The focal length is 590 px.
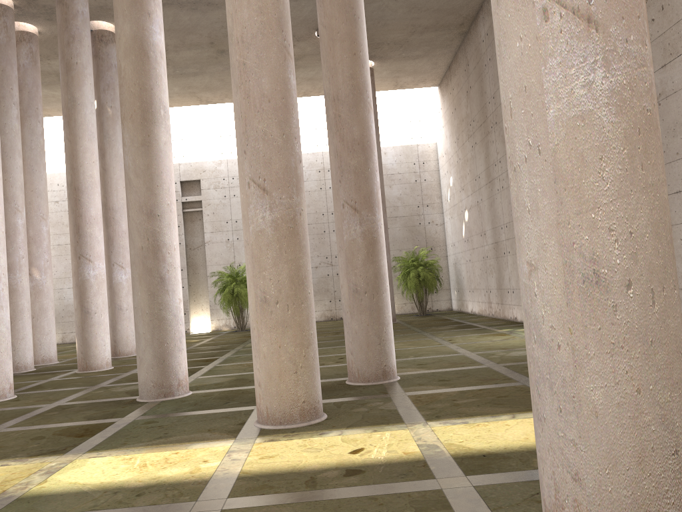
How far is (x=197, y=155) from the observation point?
94.3 feet

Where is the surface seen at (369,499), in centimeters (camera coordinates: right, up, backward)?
(21, -176, -429)

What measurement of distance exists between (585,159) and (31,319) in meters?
18.4

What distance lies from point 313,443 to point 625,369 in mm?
3799

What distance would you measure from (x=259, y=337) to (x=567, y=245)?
4.59 meters

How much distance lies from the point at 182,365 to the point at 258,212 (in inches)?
156

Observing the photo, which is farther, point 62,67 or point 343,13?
point 62,67

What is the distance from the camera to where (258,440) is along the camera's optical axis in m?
6.30

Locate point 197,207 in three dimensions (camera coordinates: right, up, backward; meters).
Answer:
(-7.00, 2.39, -28.80)

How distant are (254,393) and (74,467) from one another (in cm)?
375

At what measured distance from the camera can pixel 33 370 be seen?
1631 cm

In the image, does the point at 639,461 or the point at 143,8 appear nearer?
the point at 639,461

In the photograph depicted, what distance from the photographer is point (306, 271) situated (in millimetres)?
7084

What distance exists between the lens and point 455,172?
83.5 ft

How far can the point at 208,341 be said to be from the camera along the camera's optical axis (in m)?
21.7

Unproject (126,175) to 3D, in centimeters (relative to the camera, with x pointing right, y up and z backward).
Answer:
(-353, 133, -974)

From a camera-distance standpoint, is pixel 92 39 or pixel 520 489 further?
pixel 92 39

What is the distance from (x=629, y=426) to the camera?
2.84m

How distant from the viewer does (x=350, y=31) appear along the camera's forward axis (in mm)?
9564

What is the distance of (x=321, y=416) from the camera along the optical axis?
7.06m

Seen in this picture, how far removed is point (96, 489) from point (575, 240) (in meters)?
4.43

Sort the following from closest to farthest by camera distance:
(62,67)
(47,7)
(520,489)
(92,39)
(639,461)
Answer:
(639,461) → (520,489) → (62,67) → (47,7) → (92,39)

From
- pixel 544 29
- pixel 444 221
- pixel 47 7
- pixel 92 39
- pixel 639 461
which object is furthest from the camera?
pixel 444 221
